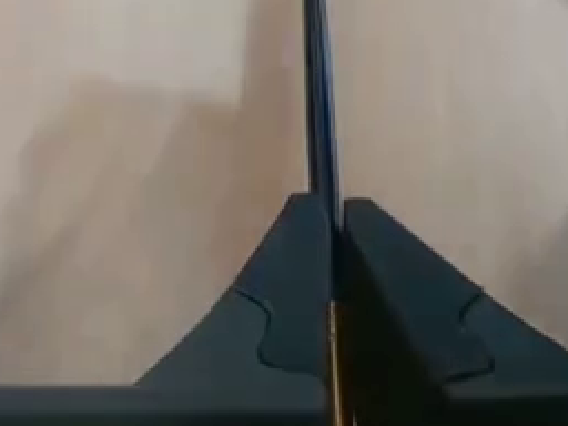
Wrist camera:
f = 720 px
Q: Give me the difference in range between the point at (x=287, y=16) and the point at (x=72, y=116), the first being farther. Tell me briefly.
A: By about 30 millimetres.
Q: I need to know: is the point at (x=471, y=160) over 130 millimetres from the camera?
A: yes
Q: Find the depth of the point at (x=360, y=238). Tell me briefly.
A: Roughly 91 millimetres.
Q: Work out how far the point at (x=271, y=189) is from the camera's viewpoint. Tell me briefly.
A: I'd estimate 168 millimetres.
Q: camera distance: the point at (x=249, y=12) less than the point at (x=473, y=318)?
A: no
Q: Please give distance of the point at (x=360, y=238) from the point at (x=72, y=116). Tell me briefly.
A: Somewhere around 97 millimetres.
